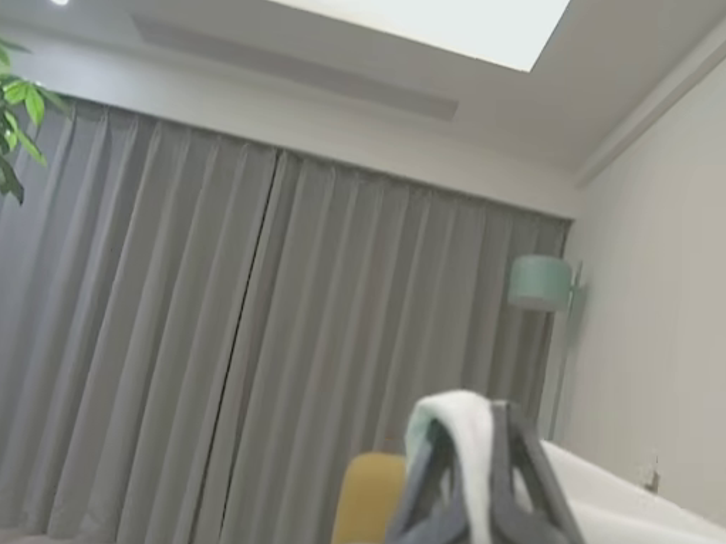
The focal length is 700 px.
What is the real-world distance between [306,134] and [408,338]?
1126 mm

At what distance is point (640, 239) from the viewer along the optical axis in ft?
8.690

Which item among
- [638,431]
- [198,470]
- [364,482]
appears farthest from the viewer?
[198,470]

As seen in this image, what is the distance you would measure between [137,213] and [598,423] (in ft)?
7.700

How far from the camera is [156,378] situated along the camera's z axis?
3386 millimetres

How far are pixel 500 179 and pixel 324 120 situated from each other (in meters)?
0.933

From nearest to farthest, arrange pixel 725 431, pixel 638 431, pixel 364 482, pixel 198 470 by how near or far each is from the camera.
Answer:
pixel 725 431 < pixel 638 431 < pixel 364 482 < pixel 198 470

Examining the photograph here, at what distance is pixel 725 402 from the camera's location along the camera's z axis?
1739 millimetres

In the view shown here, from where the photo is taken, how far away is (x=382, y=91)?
3456mm

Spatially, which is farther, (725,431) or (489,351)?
(489,351)

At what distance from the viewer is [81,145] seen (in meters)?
3.597

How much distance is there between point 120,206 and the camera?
3.548 m

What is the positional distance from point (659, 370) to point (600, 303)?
0.755 m

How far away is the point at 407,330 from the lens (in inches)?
138.22

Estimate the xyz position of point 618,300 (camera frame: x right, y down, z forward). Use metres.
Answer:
(1.030, 0.107, 2.711)

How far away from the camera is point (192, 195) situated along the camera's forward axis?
358.3 cm

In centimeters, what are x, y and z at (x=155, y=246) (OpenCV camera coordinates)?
(-96.1, -10.7, 351.7)

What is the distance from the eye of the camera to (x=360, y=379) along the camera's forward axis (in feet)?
11.301

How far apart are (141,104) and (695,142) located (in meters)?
2.540

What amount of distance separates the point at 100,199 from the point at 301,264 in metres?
0.968

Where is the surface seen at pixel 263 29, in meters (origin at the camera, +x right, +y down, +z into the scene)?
(-0.407, -1.029, 3.240)

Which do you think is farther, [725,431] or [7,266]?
[7,266]

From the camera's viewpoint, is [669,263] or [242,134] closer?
[669,263]
